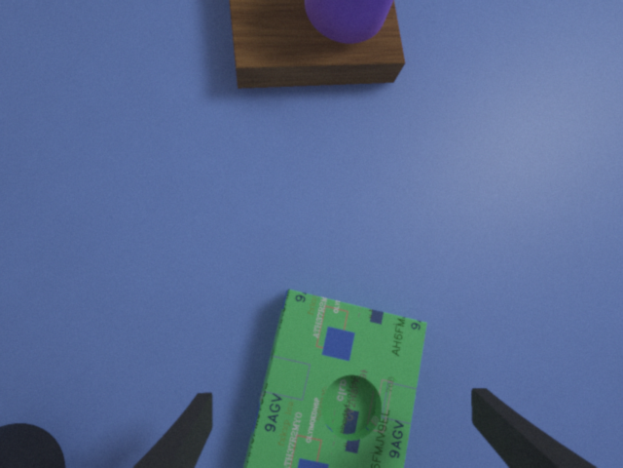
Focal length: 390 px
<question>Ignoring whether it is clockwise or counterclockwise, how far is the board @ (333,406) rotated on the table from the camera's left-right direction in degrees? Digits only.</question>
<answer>77</answer>
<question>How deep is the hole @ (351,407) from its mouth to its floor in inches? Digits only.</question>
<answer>0.3</answer>
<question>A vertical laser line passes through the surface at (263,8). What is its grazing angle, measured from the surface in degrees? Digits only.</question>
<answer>90</answer>
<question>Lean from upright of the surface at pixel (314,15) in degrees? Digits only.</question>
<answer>0</answer>
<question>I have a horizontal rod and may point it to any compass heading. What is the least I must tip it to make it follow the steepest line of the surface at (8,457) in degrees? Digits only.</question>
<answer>90</answer>
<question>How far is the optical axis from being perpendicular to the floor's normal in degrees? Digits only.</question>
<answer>77</answer>
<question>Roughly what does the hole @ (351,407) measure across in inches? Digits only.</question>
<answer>1.0</answer>
